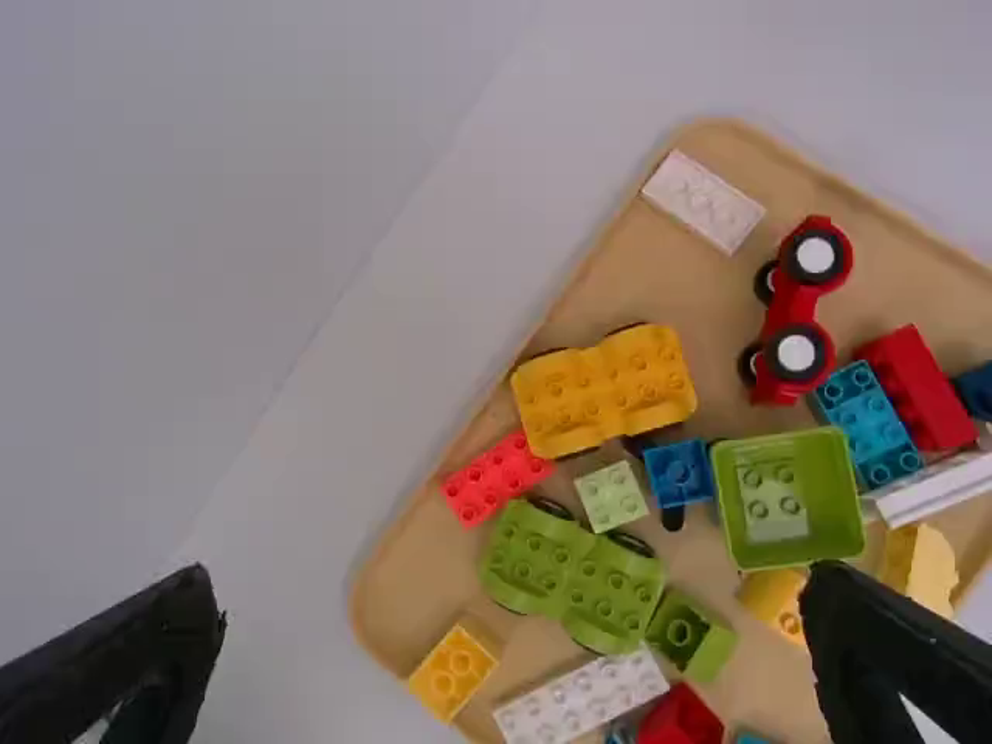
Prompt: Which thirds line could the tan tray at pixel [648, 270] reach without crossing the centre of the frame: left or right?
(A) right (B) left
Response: (A)

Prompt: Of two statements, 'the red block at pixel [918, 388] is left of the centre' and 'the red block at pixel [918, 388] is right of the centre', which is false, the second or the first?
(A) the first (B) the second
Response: (A)

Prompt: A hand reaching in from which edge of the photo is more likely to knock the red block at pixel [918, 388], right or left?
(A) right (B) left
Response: (A)

